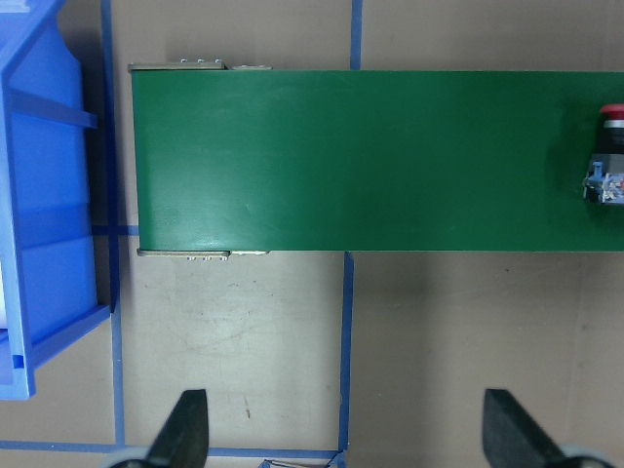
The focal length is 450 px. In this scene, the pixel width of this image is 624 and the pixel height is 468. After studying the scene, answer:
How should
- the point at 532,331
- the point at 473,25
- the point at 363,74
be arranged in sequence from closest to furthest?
the point at 363,74 < the point at 473,25 < the point at 532,331

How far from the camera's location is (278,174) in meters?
0.379

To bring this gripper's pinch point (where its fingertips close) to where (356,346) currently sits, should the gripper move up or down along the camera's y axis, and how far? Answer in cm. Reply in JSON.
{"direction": "down", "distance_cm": 5.8}

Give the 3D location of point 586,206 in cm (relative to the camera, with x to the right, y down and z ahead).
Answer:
(22.4, -2.2, 37.3)

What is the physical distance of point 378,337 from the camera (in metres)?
0.460

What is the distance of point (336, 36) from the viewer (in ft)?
1.389

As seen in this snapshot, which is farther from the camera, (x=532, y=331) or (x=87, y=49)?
(x=532, y=331)

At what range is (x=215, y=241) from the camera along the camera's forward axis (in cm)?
38.6

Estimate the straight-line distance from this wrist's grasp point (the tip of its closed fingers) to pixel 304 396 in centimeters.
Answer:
32.8

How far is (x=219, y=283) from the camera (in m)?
0.453

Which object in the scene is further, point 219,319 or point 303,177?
point 219,319

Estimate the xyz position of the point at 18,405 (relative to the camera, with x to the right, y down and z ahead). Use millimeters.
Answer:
(-313, 181, 471)

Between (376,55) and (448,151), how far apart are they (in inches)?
4.87

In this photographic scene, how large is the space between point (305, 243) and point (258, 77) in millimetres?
142

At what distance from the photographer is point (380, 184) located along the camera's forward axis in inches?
14.95

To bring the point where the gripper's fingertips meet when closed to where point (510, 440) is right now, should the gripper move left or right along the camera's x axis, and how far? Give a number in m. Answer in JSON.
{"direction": "right", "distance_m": 0.043}

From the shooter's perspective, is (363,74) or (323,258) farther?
(323,258)

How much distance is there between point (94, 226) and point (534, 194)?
1.342 ft

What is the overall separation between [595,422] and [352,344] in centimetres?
27.0

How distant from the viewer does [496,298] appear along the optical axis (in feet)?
1.492

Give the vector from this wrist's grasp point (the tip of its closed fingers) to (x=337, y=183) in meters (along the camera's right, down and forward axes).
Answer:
(0.006, -0.100, 0.220)

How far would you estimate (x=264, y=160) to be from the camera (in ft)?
1.239

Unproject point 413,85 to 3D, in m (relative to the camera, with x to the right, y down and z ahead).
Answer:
(0.079, -0.120, 0.367)

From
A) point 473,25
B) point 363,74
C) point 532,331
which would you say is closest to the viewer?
point 363,74

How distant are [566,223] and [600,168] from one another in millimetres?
51

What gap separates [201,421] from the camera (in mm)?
135
